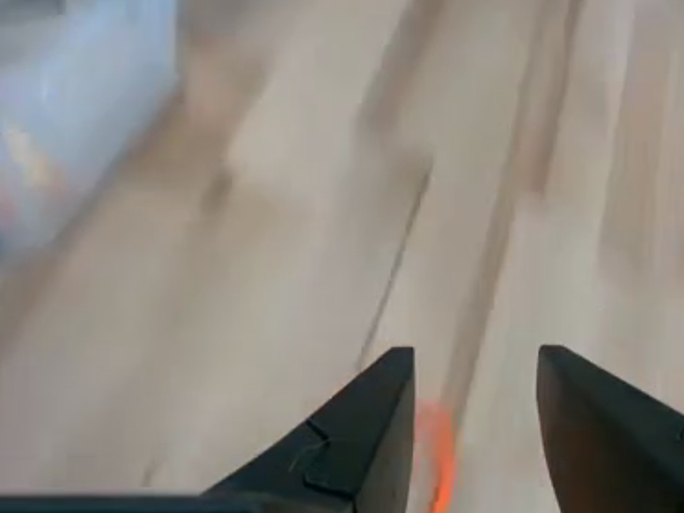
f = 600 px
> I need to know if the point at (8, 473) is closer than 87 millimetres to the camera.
No
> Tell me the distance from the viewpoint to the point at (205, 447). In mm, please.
215
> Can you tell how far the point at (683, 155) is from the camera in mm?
324
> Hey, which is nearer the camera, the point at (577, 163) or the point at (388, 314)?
point at (388, 314)
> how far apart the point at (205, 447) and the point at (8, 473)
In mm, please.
60
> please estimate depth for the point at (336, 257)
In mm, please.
260
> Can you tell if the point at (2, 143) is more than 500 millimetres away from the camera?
No
